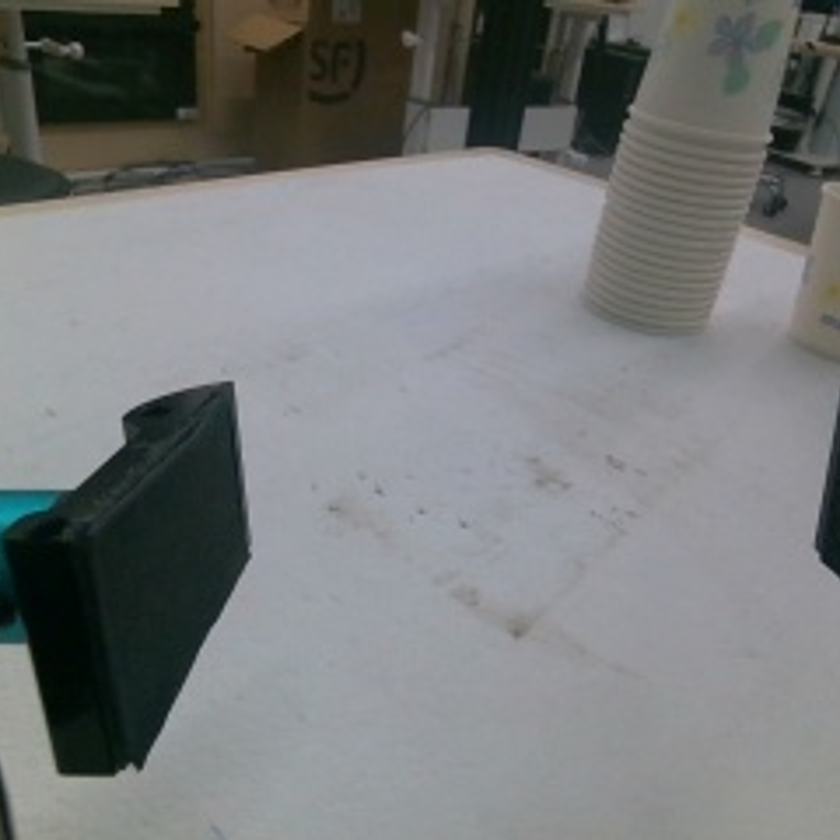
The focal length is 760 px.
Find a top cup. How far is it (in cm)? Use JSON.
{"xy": [715, 71], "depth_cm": 34.1}
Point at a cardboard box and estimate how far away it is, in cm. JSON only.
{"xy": [334, 61], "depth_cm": 246.9}
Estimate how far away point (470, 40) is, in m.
2.325
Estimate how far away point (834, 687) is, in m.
0.207
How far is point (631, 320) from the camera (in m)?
0.398
